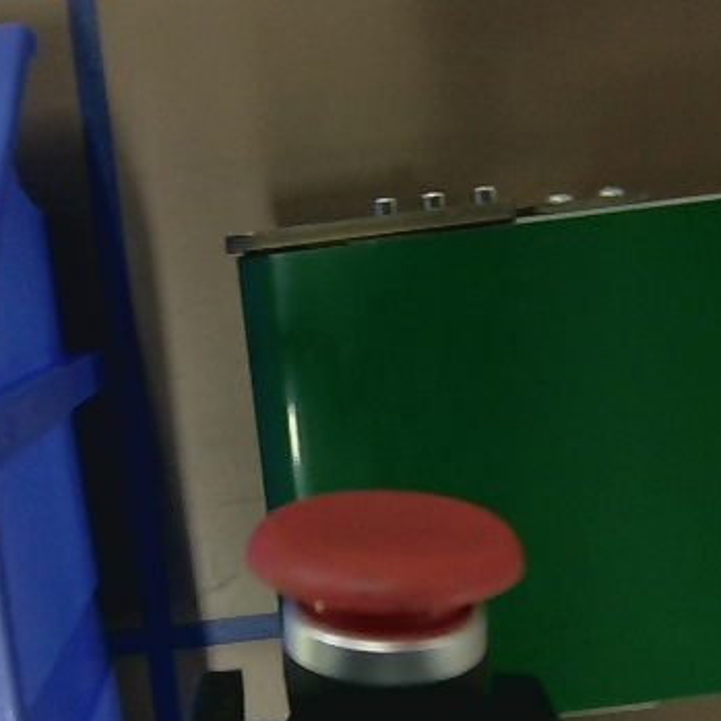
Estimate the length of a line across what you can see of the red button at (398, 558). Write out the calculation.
Actual size ≈ 3.8 cm
Edges: (248, 550), (523, 565)
Apparent size = √((523 - 248)² + (565 - 550)²) = 275 px
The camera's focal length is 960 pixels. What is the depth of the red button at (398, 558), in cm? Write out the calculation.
Distance = focal length · actual size / apparent size = 960 · 3.8 / 275 = 13.3 cm
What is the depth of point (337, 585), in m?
0.125
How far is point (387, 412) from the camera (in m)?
0.265
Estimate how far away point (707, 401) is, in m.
0.269
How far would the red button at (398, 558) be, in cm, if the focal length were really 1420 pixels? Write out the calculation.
Distance = focal length · actual size / apparent size = 1420 · 3.8 / 275 = 19.6 cm
